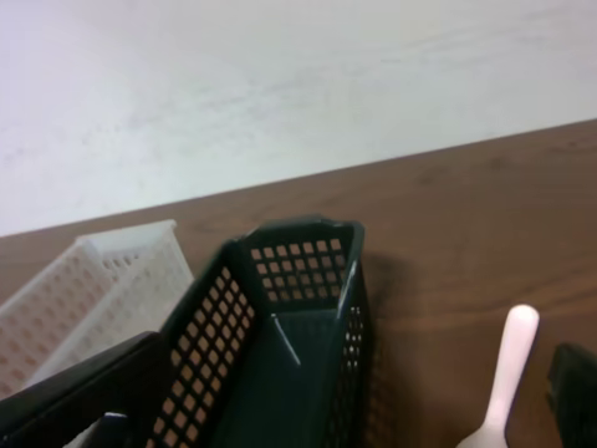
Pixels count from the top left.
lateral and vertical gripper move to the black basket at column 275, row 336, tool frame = Left by 7.5 cm, down by 17.2 cm
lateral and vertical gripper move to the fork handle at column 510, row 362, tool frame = Right by 10.5 cm, down by 13.2 cm
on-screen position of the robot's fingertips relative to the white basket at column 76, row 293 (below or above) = Below
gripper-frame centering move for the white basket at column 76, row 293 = Left by 27.5 cm, down by 15.3 cm
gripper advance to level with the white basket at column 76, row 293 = 25.1 cm
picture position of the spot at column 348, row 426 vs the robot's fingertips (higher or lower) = Lower
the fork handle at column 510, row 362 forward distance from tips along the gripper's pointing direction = 14.1 cm
